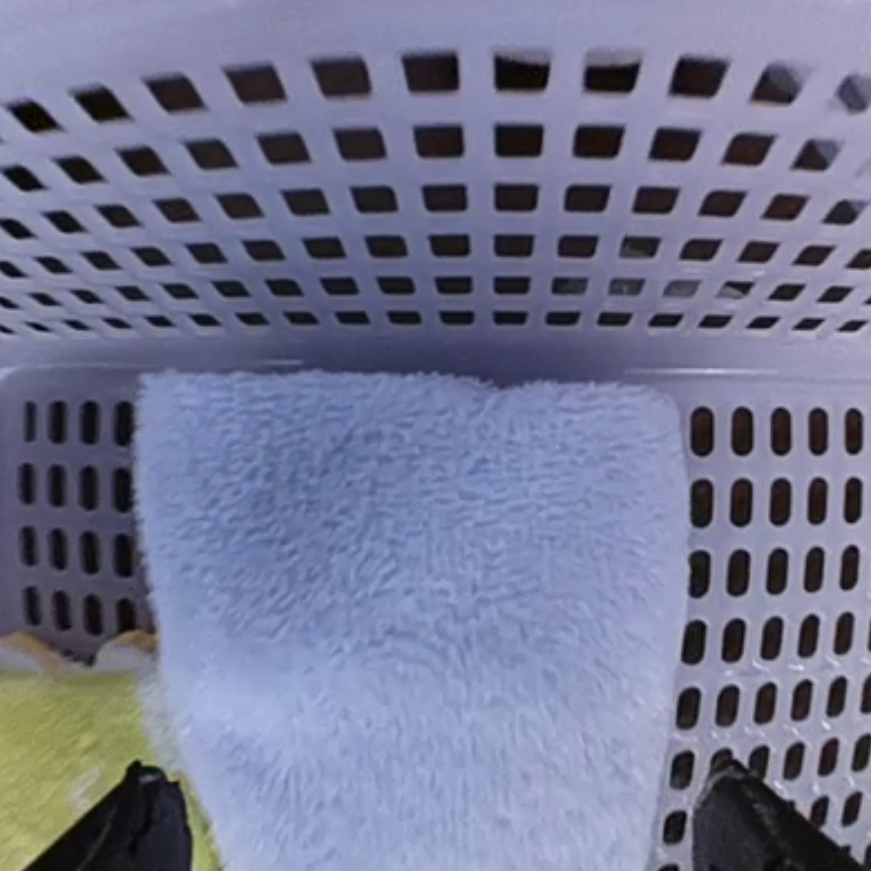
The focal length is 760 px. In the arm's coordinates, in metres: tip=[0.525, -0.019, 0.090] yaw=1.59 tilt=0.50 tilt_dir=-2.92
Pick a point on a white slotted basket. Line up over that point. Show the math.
White slotted basket: at (773, 164)
Where the gripper would land: (469, 673)
Offset right in the image ~ 0.049 m
Offset up in the image ~ 0.087 m
Image right, in the arm's axes = (cos(yaw), sin(yaw)) = (cos(1.59), sin(1.59)) = (-0.019, 1.000)
Image up, in the arm's axes = (-sin(yaw), cos(yaw)) = (-1.000, -0.019)
Move = offset right * image right + offset up * image up = 0.049 * (-0.019, 1.000) + 0.087 * (-1.000, -0.019) = (-0.088, 0.047) m
Target = tip + move = (0.525, -0.019) + (-0.088, 0.047) = (0.437, 0.028) m
Length of the move = sqrt((-0.088)**2 + 0.047**2) = 0.100 m
Lined up already (within 0.02 m)? 0.100 >= 0.02, so no
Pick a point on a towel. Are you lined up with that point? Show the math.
Towel: at (7, 735)
Where the gripper would land: (469, 673)
Offset right in the image ~ -0.079 m
Offset up in the image ~ -0.002 m
Image right, in the arm's axes = (cos(yaw), sin(yaw)) = (cos(1.59), sin(1.59)) = (-0.019, 1.000)
Image up, in the arm's axes = (-sin(yaw), cos(yaw)) = (-1.000, -0.019)
Move = offset right * image right + offset up * image up = -0.079 * (-0.019, 1.000) + (-0.002) * (-1.000, -0.019) = (0.004, -0.079) m
Target = tip + move = (0.525, -0.019) + (0.004, -0.079) = (0.529, -0.098) m
Length of the move = sqrt(0.004**2 + (-0.079)**2) = 0.079 m
Lined up (within 0.02 m)? 0.079 >= 0.02, so no
